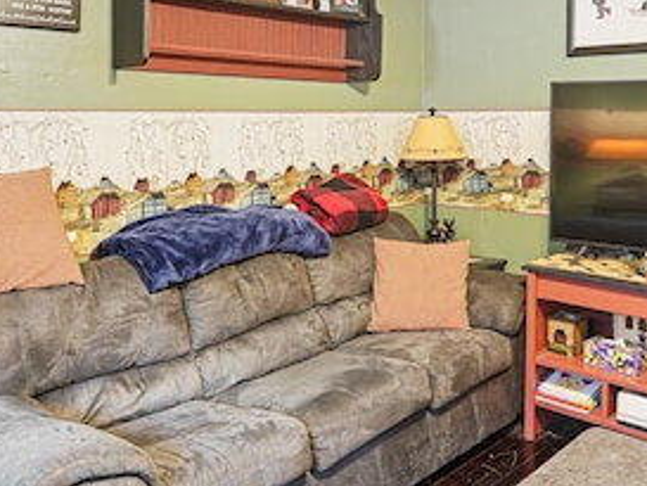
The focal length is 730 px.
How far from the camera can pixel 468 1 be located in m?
3.84

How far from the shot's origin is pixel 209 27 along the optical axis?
315cm

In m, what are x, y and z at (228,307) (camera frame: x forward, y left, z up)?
(2.80, 0.34, -0.23)

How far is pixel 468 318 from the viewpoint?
3246 mm

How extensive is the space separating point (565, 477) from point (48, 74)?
2210 mm

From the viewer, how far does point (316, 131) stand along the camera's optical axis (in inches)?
144

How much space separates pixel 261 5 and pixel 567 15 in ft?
4.90

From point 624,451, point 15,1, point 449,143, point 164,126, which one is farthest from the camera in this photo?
point 449,143

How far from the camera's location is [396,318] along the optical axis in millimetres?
3220

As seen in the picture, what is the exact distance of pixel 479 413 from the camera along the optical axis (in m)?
3.04

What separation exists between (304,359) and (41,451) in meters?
1.26

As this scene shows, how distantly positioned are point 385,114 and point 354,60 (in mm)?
414

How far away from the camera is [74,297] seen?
246cm

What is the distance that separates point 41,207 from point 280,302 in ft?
3.15

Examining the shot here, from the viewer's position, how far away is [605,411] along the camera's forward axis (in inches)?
117

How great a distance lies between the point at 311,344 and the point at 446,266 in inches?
28.2

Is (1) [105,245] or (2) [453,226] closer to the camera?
(1) [105,245]

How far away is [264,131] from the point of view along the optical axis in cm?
344

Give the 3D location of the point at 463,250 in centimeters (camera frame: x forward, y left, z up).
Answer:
(328, -65, -3)

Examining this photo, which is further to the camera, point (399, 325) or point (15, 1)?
point (399, 325)

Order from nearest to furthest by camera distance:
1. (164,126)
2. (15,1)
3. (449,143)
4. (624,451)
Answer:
(624,451), (15,1), (164,126), (449,143)

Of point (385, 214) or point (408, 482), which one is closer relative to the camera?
point (408, 482)

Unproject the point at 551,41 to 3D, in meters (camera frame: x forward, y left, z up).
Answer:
(3.50, -1.16, 1.02)
